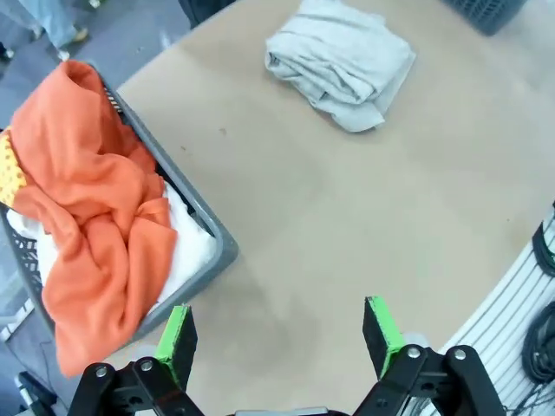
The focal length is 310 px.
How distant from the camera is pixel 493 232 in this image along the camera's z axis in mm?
358

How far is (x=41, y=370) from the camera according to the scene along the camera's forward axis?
1.215 meters

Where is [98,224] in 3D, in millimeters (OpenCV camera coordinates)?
(-169, 15, 263)

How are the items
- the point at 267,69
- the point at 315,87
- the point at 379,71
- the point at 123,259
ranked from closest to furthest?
the point at 123,259, the point at 379,71, the point at 315,87, the point at 267,69

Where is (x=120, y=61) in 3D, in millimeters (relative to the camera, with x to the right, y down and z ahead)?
(-888, -838, 1482)

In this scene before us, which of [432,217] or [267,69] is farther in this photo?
[267,69]

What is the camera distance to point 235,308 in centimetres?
36.9

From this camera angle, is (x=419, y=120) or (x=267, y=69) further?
(x=267, y=69)

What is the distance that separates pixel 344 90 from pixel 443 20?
0.907 ft

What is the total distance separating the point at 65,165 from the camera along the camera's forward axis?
242 mm

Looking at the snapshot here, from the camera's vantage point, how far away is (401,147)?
0.387 metres

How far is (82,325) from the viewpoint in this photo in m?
0.224

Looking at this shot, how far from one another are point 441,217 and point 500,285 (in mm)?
270

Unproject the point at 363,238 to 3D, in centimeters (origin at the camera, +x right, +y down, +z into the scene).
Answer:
(10.6, 3.6, 37.2)

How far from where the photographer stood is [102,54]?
4.951ft

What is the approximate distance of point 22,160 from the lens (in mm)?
234

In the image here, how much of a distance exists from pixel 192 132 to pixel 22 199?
0.797ft

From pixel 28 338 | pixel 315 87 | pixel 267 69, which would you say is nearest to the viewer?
pixel 315 87

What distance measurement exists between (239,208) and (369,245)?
6.59 inches

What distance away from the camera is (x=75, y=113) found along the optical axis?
0.769ft

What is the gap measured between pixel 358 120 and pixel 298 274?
0.672ft

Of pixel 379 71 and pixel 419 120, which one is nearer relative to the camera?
pixel 379 71

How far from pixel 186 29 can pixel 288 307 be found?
1653 millimetres
